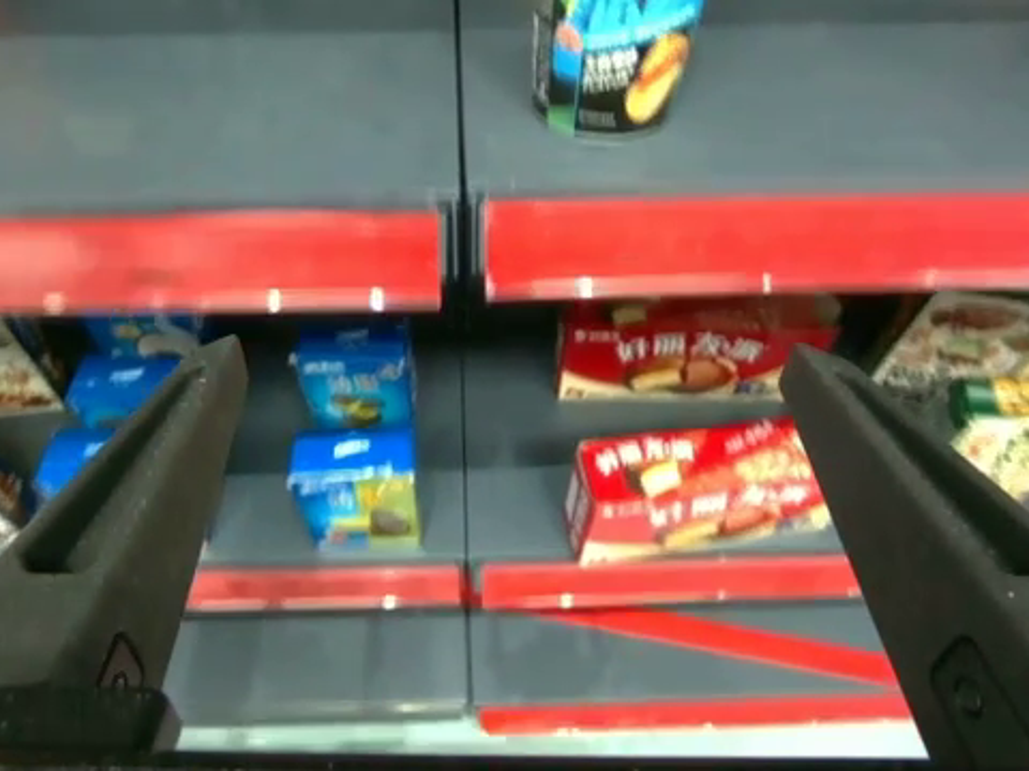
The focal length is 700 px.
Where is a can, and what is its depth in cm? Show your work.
Pixel: (612, 43)
Edge pixels: (534, 67), (682, 67)
Apparent span = 682 − 534 = 148 px
Actual span ≈ 6.4 cm
Distance from the camera = focal length × actual span ÷ apparent span = 700 × 6.4 ÷ 148 = 30.3 cm
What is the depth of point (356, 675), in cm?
98.6
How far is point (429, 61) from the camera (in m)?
0.37
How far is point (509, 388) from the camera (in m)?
0.78
